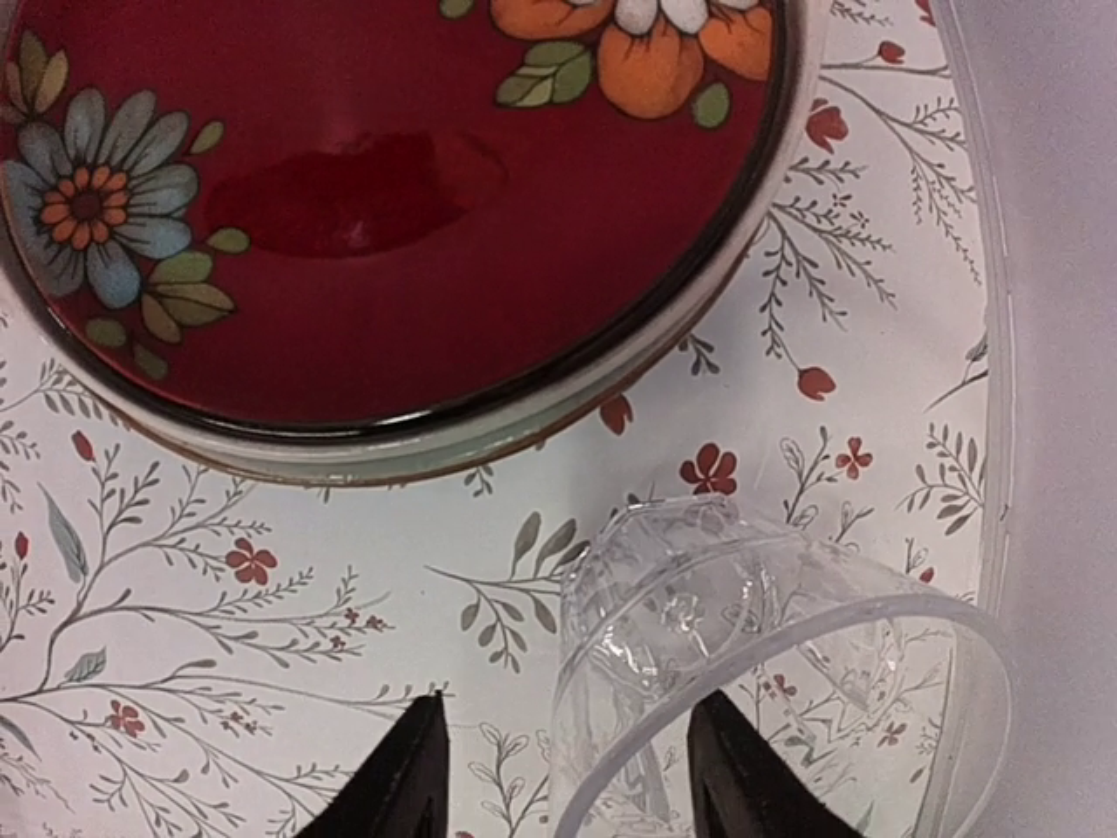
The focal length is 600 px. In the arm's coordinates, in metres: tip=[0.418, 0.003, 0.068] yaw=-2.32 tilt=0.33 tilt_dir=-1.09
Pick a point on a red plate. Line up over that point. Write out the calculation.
Red plate: at (342, 213)
Going straight down, the gripper lands at: (541, 584)
Error right in the image ~ -0.035 m
Error up in the image ~ 0.088 m
Image right, in the arm's axes = (cos(yaw), sin(yaw)) = (cos(-2.32), sin(-2.32)) = (-0.681, -0.732)
Image up, in the arm's axes = (-sin(yaw), cos(yaw)) = (0.732, -0.681)
Move = error right * image right + error up * image up = -0.035 * (-0.681, -0.732) + 0.088 * (0.732, -0.681) = (0.088, -0.034) m
Target = tip + move = (0.418, 0.003) + (0.088, -0.034) = (0.506, -0.031) m
Distance to move = sqrt(0.088**2 + (-0.034)**2) = 0.094 m
Lined up to begin with (within 0.02 m)? 0.094 >= 0.02, so no
